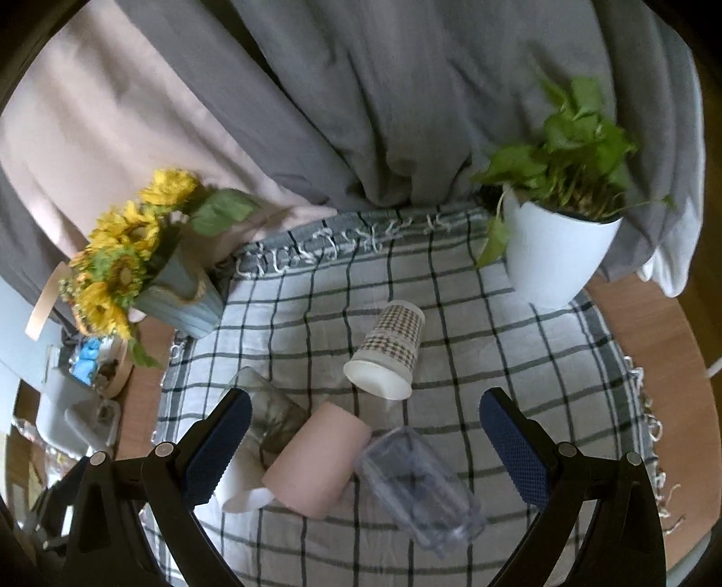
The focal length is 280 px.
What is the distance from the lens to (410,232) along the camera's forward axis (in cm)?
42.3

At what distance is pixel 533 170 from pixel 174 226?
44.6 centimetres

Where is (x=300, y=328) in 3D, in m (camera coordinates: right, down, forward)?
(-0.091, 0.026, 0.387)

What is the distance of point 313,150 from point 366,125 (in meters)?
0.08

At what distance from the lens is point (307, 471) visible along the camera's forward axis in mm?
213

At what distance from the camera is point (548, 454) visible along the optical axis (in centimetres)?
6.1

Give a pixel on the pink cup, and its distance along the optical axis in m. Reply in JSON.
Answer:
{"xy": [315, 458], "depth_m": 0.220}

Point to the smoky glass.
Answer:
(271, 413)

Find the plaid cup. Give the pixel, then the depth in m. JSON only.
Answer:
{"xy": [387, 352], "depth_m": 0.260}

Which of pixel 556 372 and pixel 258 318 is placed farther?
pixel 258 318

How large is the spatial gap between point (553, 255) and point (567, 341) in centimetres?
11.6

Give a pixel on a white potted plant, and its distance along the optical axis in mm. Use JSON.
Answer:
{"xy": [560, 225], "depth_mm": 190}

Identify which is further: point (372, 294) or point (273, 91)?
point (372, 294)

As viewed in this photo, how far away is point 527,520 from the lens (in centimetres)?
17.7

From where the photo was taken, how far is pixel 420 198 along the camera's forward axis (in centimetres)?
38.2

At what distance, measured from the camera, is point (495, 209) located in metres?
0.37

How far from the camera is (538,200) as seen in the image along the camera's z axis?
202 mm

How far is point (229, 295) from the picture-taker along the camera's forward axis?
0.48 metres

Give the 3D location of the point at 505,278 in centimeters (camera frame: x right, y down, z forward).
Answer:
(19.1, -4.4, 34.4)

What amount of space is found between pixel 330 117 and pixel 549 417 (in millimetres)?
429

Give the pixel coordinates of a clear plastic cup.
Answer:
(419, 485)

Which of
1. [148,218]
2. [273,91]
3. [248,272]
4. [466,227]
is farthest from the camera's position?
[248,272]
